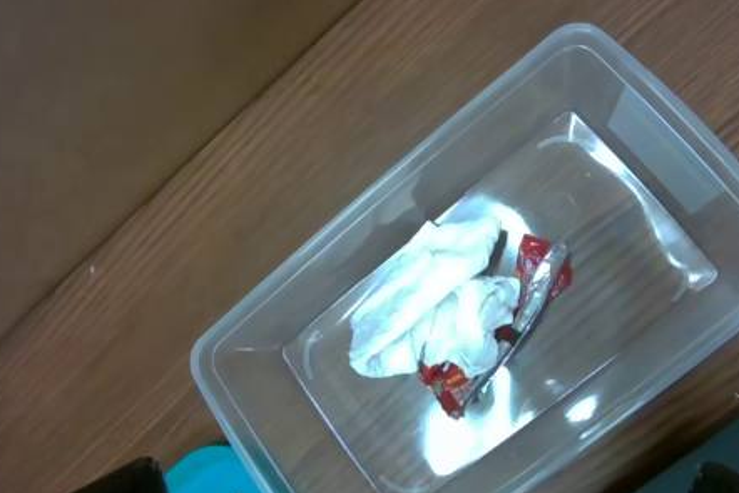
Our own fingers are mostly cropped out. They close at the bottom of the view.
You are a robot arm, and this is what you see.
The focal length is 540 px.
Along the line the hand is pointing, how far ahead of the fingertips does the crumpled white napkin located at <415, 301> lie? No need to be exact. approx. 265 millimeters
how far ahead of the gripper tips is the red snack wrapper located at <539, 271> along its axis
No need to be exact. approx. 269 millimeters
My fingers vs the crumpled white napkin located at <415, 301>: how far apart, left to right? No need to be exact. left by 8 millimeters
left or right to line up w/ the red snack wrapper located at <539, 271>? right
